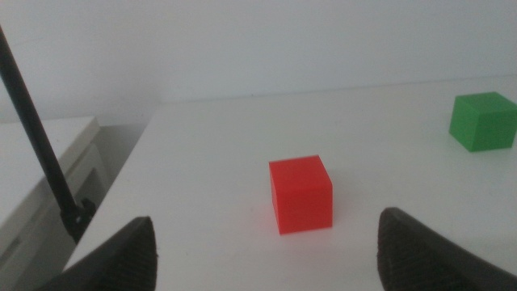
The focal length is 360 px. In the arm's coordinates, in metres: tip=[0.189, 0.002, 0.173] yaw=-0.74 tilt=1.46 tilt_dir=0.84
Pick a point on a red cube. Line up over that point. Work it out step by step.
Red cube: pixel (300, 194)
Where the gripper would land: below the image
Gap right in the image: about 0.022 m
Gap up in the image: about 0.173 m
Image right, in the arm's axes = (cos(yaw), sin(yaw)) = (cos(-0.74), sin(-0.74)) = (0.738, -0.674)
Image up, in the arm's axes = (-sin(yaw), cos(yaw)) = (0.674, 0.738)
Move = gap right * image right + gap up * image up = 0.022 * (0.738, -0.674) + 0.173 * (0.674, 0.738) = (0.133, 0.113) m
Target = tip + move = (0.189, 0.002) + (0.133, 0.113) = (0.322, 0.115) m
Length of the move = sqrt(0.133^2 + 0.113^2) = 0.175 m
Lined up already (within 0.02 m)? 0.175 >= 0.02, so no
